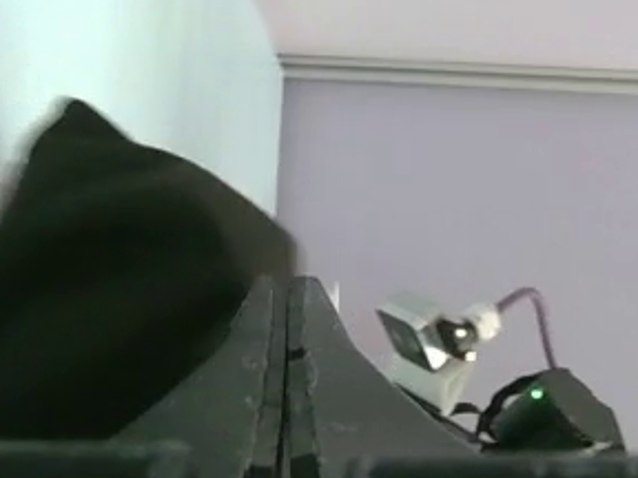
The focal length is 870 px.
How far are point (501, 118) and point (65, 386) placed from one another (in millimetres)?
1064

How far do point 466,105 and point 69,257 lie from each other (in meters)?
1.04

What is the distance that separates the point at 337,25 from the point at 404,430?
876mm

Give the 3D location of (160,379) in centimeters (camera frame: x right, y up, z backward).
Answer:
(-2.6, -2.3, -14.1)

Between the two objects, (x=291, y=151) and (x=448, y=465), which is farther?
(x=291, y=151)

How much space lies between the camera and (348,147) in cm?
115.4

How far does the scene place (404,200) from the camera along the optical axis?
1.15 metres

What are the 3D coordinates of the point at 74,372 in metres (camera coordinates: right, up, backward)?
(-0.037, -0.020, -0.131)

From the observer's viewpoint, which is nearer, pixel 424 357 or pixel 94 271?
pixel 94 271

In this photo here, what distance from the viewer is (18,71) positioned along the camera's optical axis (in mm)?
257

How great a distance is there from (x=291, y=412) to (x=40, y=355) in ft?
0.19

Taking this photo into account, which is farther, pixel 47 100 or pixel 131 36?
pixel 131 36

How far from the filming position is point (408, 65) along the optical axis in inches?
43.11

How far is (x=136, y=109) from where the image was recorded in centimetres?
39.2

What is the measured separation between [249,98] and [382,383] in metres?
0.71

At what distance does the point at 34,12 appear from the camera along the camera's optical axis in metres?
0.27

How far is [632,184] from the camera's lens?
3.687 ft

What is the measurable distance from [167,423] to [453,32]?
0.90 meters

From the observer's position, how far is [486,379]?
1151 mm

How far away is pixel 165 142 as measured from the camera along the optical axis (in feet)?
1.52

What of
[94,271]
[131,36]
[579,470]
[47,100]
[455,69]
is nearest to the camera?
[579,470]

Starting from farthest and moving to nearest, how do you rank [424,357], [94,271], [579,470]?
[424,357]
[94,271]
[579,470]

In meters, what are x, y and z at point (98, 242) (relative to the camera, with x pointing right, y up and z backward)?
(-0.038, 0.000, -0.147)
